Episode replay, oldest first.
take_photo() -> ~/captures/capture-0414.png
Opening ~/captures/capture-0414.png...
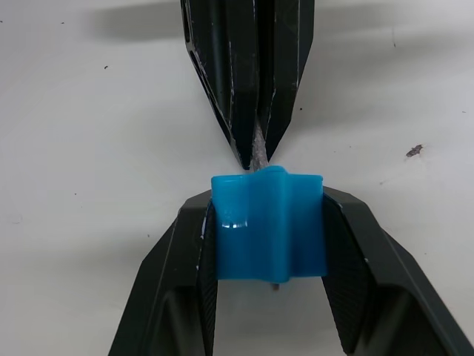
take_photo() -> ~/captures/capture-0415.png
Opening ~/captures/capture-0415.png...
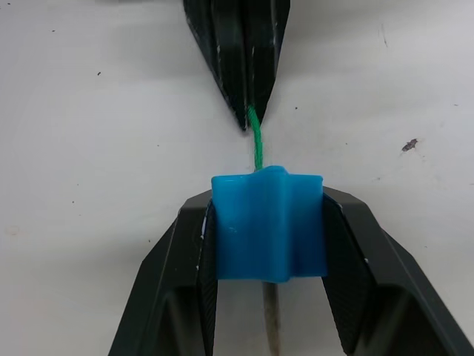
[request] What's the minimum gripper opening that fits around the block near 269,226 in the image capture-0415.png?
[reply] Approx. 29 millimetres
